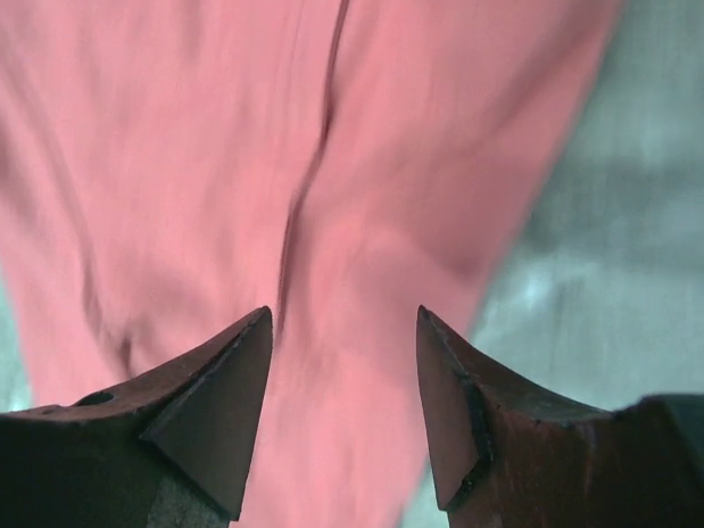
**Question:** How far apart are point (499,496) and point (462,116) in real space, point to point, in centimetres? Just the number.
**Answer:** 13.6

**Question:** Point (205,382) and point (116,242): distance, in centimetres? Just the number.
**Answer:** 18.9

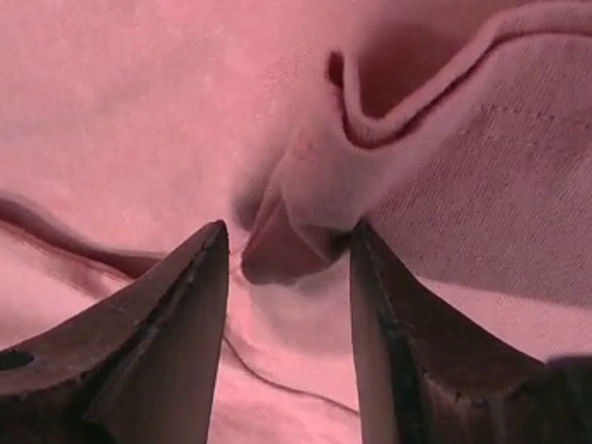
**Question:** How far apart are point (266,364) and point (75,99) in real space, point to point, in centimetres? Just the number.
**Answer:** 8.6

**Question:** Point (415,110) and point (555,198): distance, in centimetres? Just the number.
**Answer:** 3.2

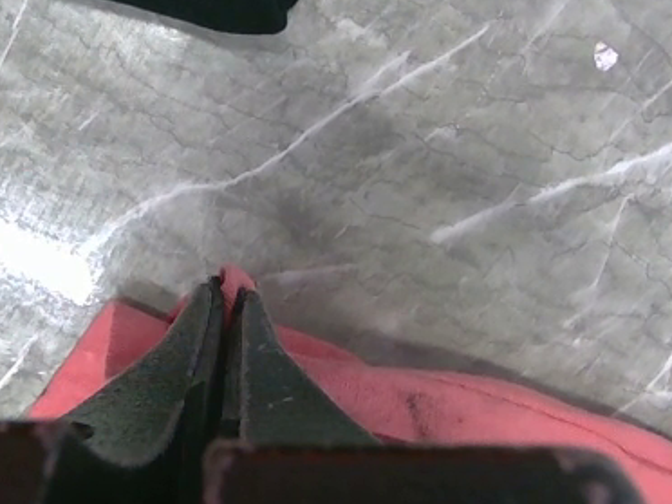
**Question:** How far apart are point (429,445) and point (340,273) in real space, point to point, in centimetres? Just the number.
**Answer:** 16.0

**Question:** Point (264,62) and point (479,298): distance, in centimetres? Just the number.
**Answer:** 8.8

